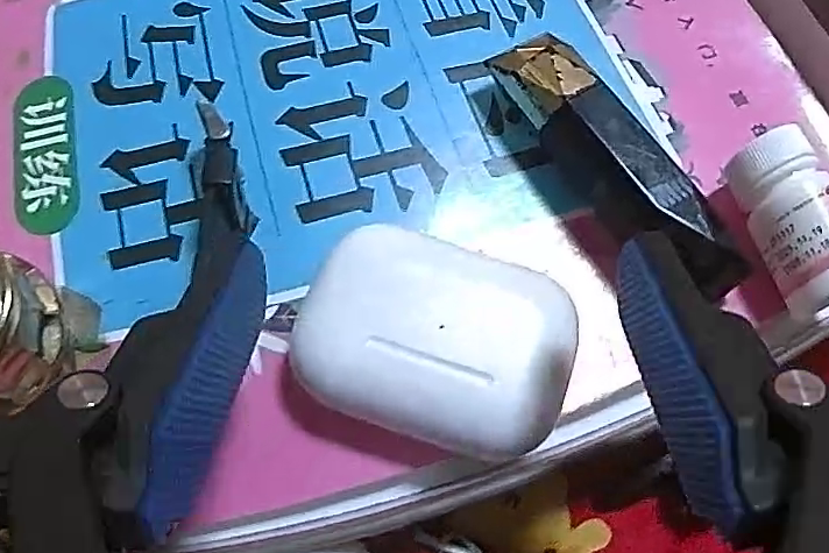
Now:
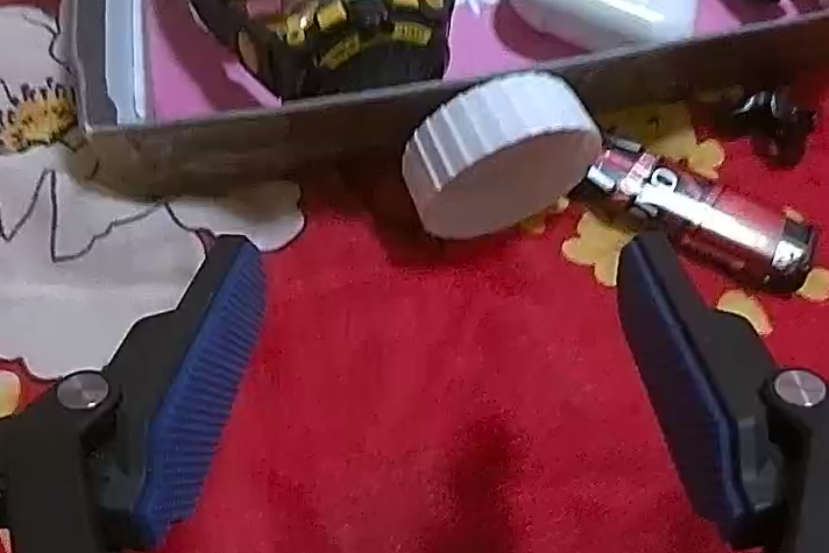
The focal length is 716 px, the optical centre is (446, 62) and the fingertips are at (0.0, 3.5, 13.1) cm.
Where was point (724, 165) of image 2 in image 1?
[610, 548]
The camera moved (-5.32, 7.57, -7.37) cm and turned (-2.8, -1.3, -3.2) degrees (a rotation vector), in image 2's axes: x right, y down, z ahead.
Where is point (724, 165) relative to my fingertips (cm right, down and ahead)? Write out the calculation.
Match in image 1: (610, 548)
Lens distortion: too large to triangulate
Depth ≈ 21.4 cm
Right of the camera ≈ 8.8 cm
Down from the camera ≈ 3.3 cm
Offset = (right, down, depth) − fingertips = (8.8, 3.3, 21.4) − (0.0, 3.5, 13.1) = (8.8, -0.2, 8.3) cm
Would the fingertips close on that exact spot? no
